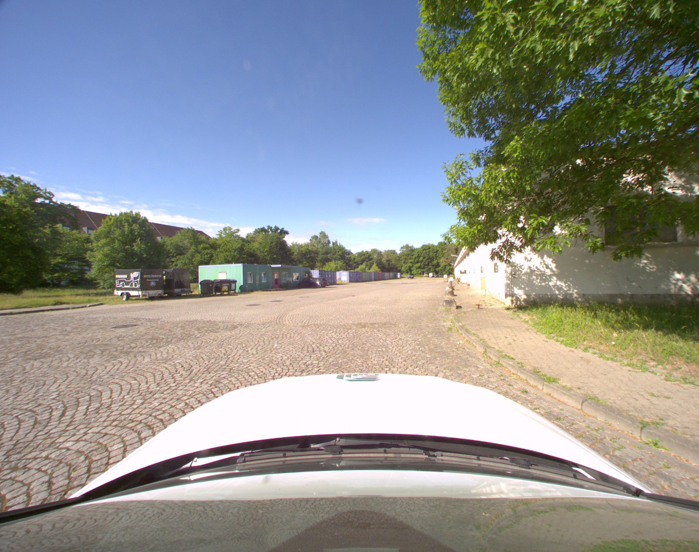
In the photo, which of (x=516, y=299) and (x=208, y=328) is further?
(x=516, y=299)

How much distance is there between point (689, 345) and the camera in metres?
4.06

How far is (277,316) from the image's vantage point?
1047cm

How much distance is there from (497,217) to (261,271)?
92.7 feet

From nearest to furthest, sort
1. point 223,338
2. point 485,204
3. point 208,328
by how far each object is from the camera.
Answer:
point 485,204
point 223,338
point 208,328

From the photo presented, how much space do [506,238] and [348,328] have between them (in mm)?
5044

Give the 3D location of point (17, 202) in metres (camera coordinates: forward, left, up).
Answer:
(27.83, 35.89, 7.53)

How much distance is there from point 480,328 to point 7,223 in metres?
41.6

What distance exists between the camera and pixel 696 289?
789 centimetres

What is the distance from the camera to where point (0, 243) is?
2358 cm

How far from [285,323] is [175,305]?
11.5m

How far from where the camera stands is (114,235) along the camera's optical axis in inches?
1572

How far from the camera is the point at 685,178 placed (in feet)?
26.1

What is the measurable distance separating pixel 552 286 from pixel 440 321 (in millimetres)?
4369

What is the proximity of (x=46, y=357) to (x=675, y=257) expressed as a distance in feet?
54.7

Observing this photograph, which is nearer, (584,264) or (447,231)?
(447,231)

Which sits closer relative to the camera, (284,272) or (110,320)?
(110,320)

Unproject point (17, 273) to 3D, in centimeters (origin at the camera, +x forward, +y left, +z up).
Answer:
(2426, 3124, 7)

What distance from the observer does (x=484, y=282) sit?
1537 centimetres

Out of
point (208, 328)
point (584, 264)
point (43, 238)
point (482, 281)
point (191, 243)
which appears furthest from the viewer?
point (191, 243)

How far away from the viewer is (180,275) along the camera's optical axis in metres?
22.0

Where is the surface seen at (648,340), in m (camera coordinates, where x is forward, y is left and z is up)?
(4.30, -4.84, -1.06)

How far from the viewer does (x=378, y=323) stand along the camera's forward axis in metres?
8.21
